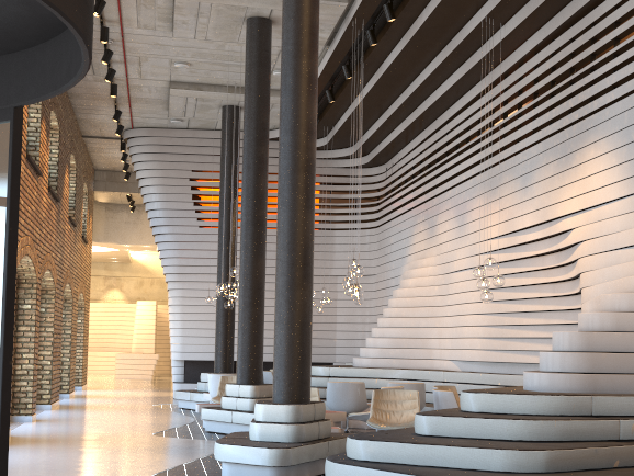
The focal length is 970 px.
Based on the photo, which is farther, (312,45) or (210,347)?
(210,347)

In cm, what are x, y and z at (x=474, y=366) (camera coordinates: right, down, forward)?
(245, 201, 1485)

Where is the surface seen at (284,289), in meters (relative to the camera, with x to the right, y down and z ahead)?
(-0.31, 0.50, 9.47)

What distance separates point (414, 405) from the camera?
11456 millimetres

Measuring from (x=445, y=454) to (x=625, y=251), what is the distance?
12.4ft

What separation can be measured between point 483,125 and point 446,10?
94.7 inches

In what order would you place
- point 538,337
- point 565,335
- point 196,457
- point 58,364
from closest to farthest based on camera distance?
1. point 565,335
2. point 196,457
3. point 538,337
4. point 58,364

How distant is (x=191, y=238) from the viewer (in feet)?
73.5

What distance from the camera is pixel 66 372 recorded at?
72.6 feet

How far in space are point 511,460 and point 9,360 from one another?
3.63 meters

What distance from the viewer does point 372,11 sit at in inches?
538

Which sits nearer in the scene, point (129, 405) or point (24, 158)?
point (24, 158)

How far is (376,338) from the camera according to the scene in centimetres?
1714

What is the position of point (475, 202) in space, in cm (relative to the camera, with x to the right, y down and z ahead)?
(244, -55, 1475)

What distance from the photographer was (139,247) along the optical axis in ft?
116

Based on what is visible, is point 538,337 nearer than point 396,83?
Yes

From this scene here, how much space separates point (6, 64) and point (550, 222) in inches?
323

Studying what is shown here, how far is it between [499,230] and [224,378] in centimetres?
531

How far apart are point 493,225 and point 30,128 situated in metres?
7.33

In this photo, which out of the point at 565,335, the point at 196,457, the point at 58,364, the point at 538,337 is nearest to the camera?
the point at 565,335

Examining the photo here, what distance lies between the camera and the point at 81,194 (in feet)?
78.3

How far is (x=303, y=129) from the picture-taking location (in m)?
9.64

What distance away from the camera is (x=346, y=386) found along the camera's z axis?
1393 cm
